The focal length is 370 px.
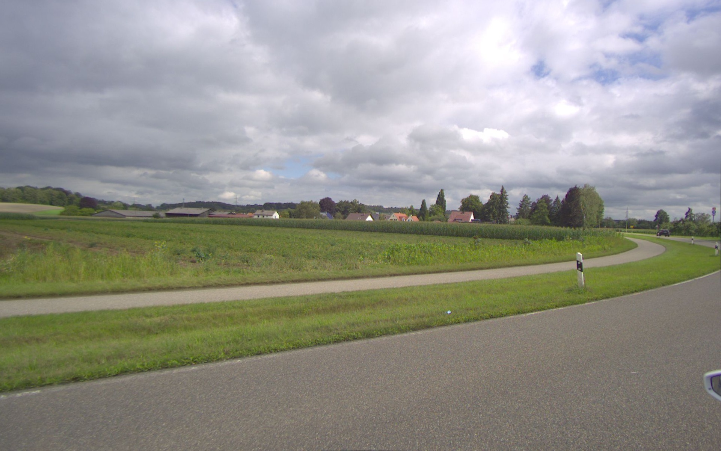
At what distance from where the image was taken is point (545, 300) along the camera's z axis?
8039 mm

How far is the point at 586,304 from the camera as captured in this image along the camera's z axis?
7.79 meters

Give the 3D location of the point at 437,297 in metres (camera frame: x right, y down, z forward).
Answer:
(1.76, 1.60, 8.81)

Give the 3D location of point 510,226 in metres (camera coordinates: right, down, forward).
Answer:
(25.09, -0.39, 63.00)

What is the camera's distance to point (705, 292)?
31.5ft

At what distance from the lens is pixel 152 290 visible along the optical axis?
8938 mm

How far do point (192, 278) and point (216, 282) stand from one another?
28.4 inches

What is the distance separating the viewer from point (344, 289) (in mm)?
9245

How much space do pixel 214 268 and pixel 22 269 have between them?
4.71 metres

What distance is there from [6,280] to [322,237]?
29.7m

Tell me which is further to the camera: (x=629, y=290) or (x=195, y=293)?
(x=629, y=290)

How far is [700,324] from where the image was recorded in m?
6.28

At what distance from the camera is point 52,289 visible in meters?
8.66

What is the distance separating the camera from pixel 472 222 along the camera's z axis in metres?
70.4

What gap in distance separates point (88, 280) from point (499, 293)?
1064 cm

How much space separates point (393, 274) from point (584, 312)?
256 inches

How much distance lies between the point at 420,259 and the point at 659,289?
835 centimetres

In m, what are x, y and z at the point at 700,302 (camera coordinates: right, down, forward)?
(7.40, 1.57, 8.12)

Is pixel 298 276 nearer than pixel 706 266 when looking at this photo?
Yes

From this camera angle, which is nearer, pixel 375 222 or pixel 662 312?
pixel 662 312

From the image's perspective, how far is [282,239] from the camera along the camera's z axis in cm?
3235

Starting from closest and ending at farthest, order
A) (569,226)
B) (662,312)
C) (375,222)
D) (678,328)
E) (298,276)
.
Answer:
(678,328)
(662,312)
(298,276)
(569,226)
(375,222)

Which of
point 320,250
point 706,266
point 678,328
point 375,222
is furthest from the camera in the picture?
point 375,222
